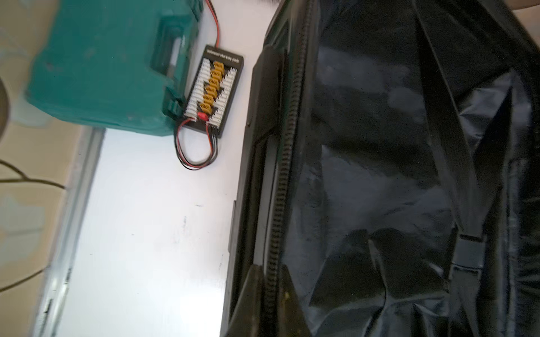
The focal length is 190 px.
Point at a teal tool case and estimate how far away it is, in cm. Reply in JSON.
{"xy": [100, 81], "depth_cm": 25.7}
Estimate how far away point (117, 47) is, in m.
0.27
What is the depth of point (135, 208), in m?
0.29
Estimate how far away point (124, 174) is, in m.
0.30
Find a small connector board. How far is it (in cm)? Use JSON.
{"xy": [220, 67], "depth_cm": 31.2}
